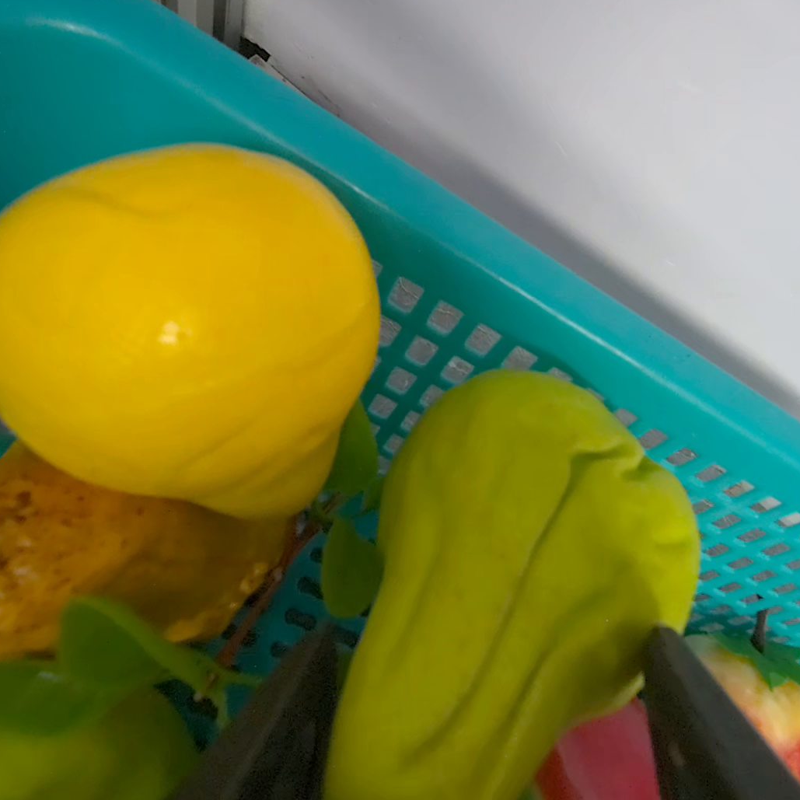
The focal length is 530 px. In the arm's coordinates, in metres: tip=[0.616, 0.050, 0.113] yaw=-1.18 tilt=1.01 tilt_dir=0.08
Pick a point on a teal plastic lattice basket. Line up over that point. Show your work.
Teal plastic lattice basket: pixel (609, 366)
Spot straight below the gripper: (471, 668)
Offset right in the image: about 0.031 m
Offset up in the image: about 0.059 m
Image right, in the arm's axes = (cos(yaw), sin(yaw)) = (cos(-1.18), sin(-1.18)) = (0.381, -0.925)
Image up, in the arm's axes = (-sin(yaw), cos(yaw)) = (0.925, 0.381)
Move = offset right * image right + offset up * image up = 0.031 * (0.381, -0.925) + 0.059 * (0.925, 0.381) = (0.066, -0.006) m
New position = tip + move = (0.616, 0.050) + (0.066, -0.006) = (0.682, 0.044) m
Length of the move = sqrt(0.066^2 + (-0.006)^2) = 0.066 m
Lined up before the move (within 0.02 m)? 0.066 >= 0.02, so no
